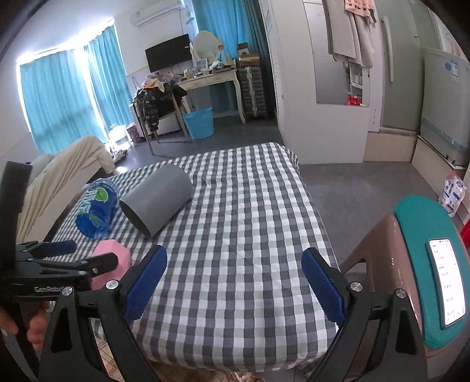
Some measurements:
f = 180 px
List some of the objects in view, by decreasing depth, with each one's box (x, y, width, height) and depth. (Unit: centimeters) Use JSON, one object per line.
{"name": "black television", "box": [145, 34, 47, 38], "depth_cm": 185.0}
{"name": "blue trash bin", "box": [182, 107, 32, 33], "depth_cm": 182.4}
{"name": "gray suitcase", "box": [237, 66, 31, 53], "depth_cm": 176.1}
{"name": "blue plastic bottle", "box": [75, 179, 43, 60], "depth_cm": 24.2}
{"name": "gray cylinder", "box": [119, 164, 75, 74], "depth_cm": 21.4}

